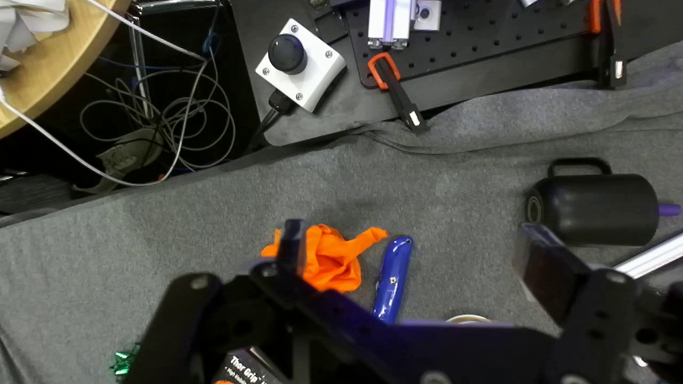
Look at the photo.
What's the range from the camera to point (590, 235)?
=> Roughly 16.6 inches from the viewpoint.
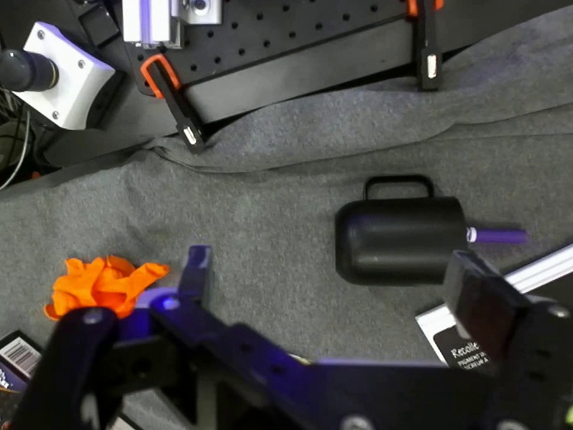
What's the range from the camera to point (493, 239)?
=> Roughly 17.4 inches from the viewpoint.
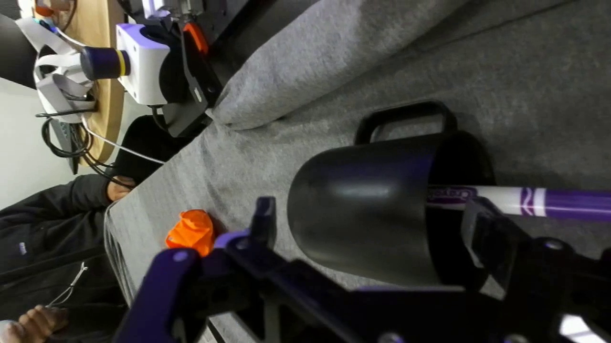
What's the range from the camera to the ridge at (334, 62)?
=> Roughly 9.2 inches from the viewpoint.
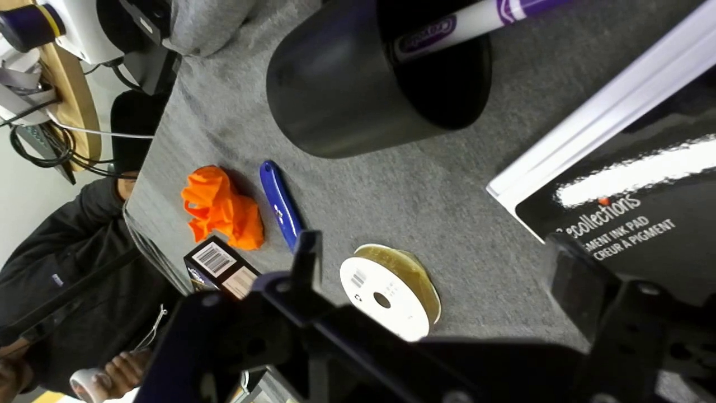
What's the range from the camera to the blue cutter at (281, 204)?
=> Roughly 17.1 inches from the viewpoint.
